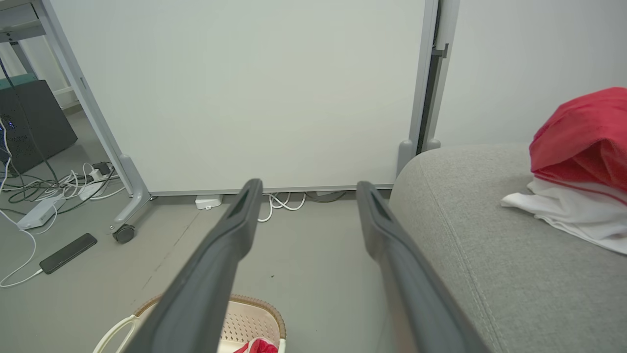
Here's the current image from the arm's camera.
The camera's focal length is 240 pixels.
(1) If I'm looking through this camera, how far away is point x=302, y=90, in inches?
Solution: Maybe 25.8 inches.
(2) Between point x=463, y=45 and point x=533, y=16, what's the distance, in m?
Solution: It comes to 0.162 metres.
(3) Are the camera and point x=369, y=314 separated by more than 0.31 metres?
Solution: Yes
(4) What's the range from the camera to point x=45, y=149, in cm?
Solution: It's roughly 151.0 centimetres from the lens.
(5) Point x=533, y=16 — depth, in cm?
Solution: Approximately 51.6 centimetres.
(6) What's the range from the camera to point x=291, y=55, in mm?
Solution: The camera is 610 millimetres from point x=291, y=55.
